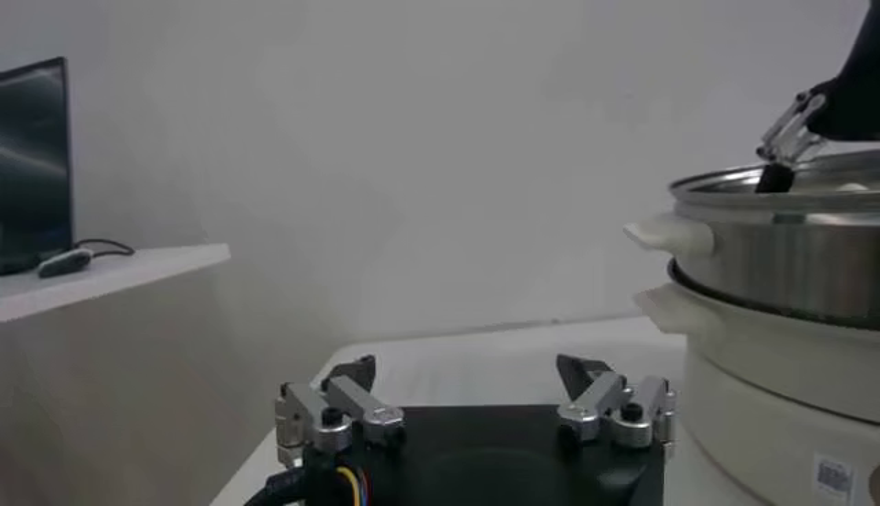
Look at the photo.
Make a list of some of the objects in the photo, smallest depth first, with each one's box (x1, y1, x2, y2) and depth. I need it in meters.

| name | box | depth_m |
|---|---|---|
| white electric steamer pot | [626, 151, 880, 506] | 0.264 |
| black monitor | [0, 58, 73, 275] | 0.540 |

